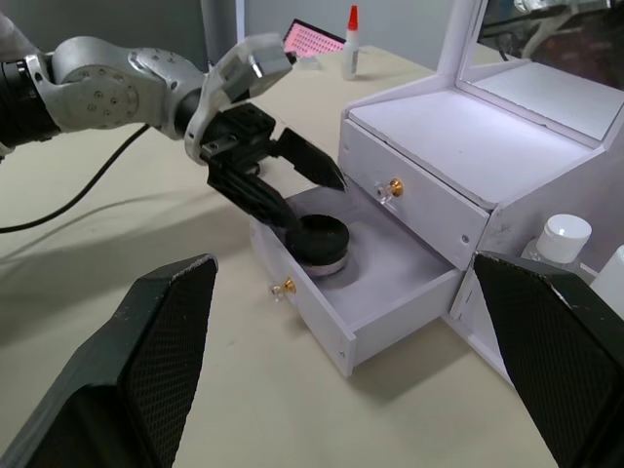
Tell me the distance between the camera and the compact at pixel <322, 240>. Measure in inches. Approximately 12.2 in.
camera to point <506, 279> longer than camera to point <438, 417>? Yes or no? No
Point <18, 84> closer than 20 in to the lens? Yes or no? Yes
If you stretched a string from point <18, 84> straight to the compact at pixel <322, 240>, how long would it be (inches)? I'd say 9.7 in.
